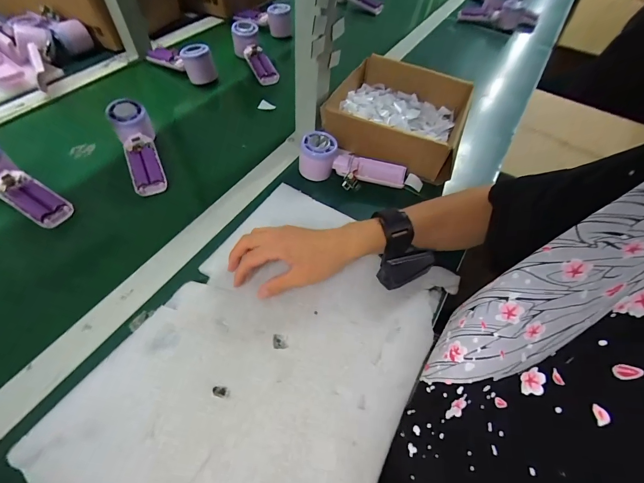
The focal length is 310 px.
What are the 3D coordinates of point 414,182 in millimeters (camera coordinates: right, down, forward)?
(151, -97, 511)

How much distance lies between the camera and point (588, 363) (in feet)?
0.558

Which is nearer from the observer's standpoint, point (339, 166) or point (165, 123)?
point (339, 166)

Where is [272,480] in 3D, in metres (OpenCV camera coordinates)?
(-0.043, 0.209, 0.275)

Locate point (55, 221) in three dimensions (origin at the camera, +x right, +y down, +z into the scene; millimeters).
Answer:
(-357, -27, 420)

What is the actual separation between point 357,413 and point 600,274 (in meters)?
0.231

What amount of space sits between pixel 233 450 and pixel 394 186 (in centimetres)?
38.4

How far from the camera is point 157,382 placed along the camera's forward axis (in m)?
0.308

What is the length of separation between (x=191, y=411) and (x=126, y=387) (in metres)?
0.069

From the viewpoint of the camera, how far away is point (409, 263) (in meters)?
0.371

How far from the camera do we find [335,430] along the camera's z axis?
29.7 centimetres

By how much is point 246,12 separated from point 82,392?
33.40 inches

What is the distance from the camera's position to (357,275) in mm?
387

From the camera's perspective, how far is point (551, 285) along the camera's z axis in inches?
9.20

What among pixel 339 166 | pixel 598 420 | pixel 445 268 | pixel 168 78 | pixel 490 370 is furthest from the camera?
pixel 168 78

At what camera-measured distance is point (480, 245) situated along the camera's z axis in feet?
1.348

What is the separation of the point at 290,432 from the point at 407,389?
12.3 centimetres

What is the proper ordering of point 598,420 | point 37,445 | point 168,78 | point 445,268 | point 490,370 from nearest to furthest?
1. point 598,420
2. point 490,370
3. point 37,445
4. point 445,268
5. point 168,78

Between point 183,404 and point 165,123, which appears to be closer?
point 183,404

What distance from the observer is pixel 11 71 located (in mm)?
554

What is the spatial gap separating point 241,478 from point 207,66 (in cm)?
65.1

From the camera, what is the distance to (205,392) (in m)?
0.309

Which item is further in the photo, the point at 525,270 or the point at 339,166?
the point at 339,166
